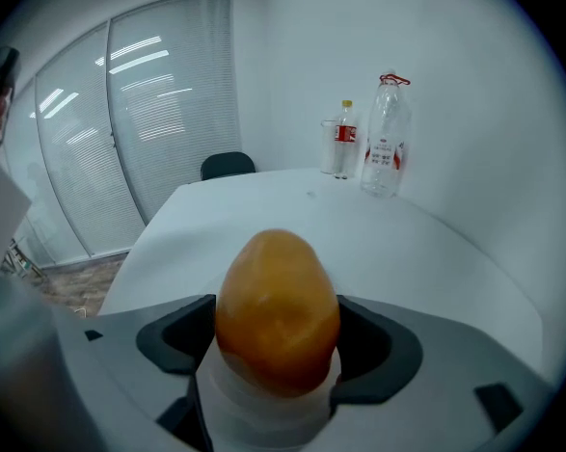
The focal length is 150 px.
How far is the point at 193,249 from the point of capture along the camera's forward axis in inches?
7.73

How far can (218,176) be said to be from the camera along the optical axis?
44.63 inches

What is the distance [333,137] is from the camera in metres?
0.445

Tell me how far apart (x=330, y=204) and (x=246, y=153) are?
1182 mm

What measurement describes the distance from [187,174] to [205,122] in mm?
494

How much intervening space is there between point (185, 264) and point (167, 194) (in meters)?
1.436

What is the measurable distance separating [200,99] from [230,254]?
4.676 ft

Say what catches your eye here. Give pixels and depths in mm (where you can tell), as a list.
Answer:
- food (277, 308): 57 mm
- pale plate (255, 416)

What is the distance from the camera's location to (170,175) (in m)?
1.087

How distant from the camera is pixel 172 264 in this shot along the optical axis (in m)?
0.169

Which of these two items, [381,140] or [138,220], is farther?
[138,220]

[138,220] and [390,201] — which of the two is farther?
[138,220]

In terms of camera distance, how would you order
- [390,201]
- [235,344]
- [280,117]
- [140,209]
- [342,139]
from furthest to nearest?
1. [140,209]
2. [280,117]
3. [342,139]
4. [390,201]
5. [235,344]

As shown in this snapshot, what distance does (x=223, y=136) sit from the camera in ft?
3.580

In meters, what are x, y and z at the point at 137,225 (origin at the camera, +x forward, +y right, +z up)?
(1.158, -1.575, 0.008)

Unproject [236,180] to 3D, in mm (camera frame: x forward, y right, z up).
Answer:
(468, -156, 155)

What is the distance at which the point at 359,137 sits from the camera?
1.316 ft

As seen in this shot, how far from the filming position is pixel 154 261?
17.0cm
